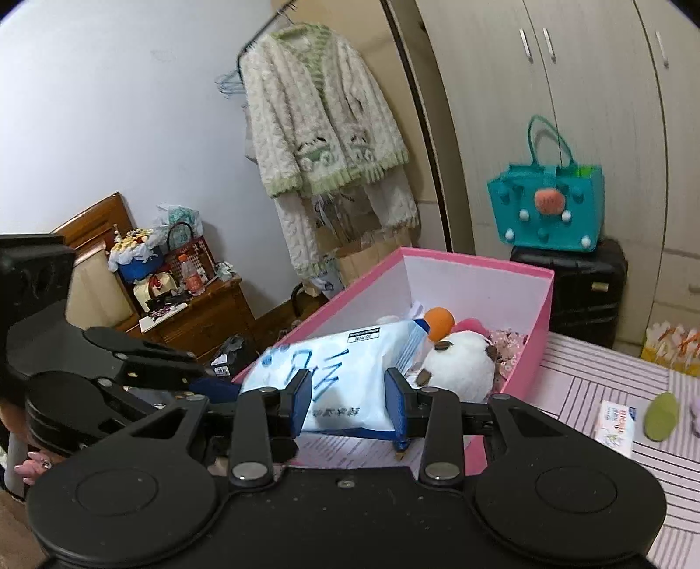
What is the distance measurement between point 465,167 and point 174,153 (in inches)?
49.11

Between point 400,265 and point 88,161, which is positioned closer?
point 400,265

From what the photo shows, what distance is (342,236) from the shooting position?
168.5cm

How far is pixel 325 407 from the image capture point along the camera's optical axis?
152 mm

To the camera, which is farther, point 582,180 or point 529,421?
point 582,180

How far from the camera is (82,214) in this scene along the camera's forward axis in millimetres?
1033

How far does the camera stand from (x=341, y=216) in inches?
65.77

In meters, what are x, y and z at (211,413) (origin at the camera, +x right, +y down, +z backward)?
(-0.039, 0.033, -0.087)

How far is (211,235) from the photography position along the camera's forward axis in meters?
1.480

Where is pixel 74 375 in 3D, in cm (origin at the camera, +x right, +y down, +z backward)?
(-13.7, 3.6, -12.0)

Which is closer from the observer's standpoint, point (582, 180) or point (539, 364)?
point (539, 364)

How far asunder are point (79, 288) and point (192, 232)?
0.581 meters

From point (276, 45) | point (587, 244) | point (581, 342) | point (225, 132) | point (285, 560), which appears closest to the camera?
point (285, 560)

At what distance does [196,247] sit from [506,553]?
147.3 cm

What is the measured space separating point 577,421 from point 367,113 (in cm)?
115.2

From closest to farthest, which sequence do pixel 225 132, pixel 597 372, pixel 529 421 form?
pixel 529 421 → pixel 597 372 → pixel 225 132

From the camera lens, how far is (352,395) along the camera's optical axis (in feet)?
0.486

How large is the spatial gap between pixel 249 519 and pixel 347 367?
0.117m

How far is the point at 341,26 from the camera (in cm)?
98.2

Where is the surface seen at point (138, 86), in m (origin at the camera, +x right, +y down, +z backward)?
(-0.947, -0.996, -1.018)

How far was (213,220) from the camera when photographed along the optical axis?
1.466 m

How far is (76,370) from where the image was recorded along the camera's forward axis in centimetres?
12.3

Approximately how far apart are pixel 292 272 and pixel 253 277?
0.769ft
